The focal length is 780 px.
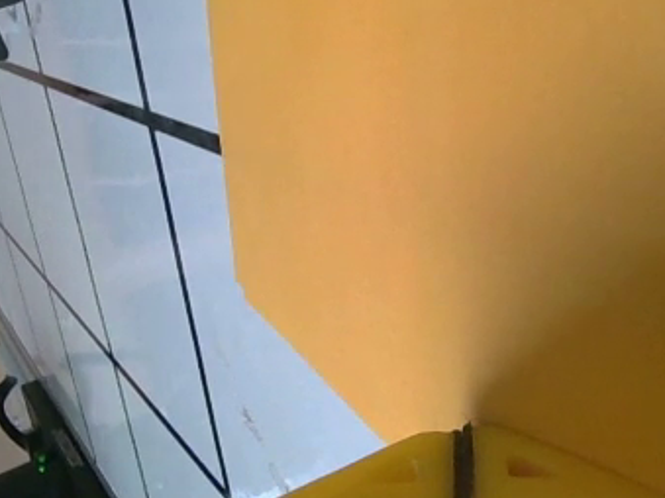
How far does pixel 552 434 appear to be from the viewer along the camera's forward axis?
8.4 centimetres

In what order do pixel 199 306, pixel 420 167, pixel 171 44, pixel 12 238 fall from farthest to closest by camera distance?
1. pixel 12 238
2. pixel 199 306
3. pixel 171 44
4. pixel 420 167

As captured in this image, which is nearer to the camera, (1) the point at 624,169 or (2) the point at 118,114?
(1) the point at 624,169

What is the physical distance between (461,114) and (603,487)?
0.040m

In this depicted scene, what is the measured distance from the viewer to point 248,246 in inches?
5.69

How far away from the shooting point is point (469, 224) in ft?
0.279

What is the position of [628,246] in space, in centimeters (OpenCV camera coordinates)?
(2.6, 0.0, 6.6)

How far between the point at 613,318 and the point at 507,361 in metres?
0.019

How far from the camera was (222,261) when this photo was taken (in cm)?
16.0

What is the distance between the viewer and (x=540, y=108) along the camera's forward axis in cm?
7.0

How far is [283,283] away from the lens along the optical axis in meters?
0.135

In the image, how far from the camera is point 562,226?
0.237 ft

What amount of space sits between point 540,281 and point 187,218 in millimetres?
107

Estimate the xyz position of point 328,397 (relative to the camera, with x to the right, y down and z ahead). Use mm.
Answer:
(0, 25, 134)

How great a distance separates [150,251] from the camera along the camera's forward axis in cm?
20.6

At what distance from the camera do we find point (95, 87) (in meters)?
0.204

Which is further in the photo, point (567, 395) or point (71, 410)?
point (71, 410)

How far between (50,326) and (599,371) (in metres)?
0.378

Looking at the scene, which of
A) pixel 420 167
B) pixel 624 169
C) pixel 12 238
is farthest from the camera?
pixel 12 238

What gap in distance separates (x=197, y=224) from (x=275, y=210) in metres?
0.042

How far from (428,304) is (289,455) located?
7.4 cm

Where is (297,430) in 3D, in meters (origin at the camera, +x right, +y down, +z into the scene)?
(-0.006, 0.034, 0.152)
